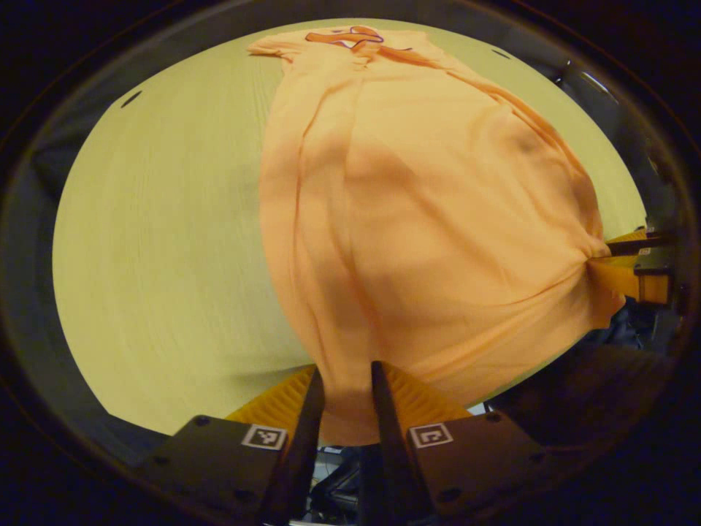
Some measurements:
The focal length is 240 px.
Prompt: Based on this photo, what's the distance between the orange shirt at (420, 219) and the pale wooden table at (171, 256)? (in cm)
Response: 18.8 centimetres

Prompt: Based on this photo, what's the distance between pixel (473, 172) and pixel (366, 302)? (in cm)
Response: 13.4 centimetres

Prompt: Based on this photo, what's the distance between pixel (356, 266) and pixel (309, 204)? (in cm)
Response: 5.4 centimetres

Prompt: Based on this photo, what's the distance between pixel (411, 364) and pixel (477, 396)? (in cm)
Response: 8.3 centimetres

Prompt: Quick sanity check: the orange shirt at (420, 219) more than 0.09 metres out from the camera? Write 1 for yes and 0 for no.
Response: 1

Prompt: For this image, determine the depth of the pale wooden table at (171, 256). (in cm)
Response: 14.6 centimetres

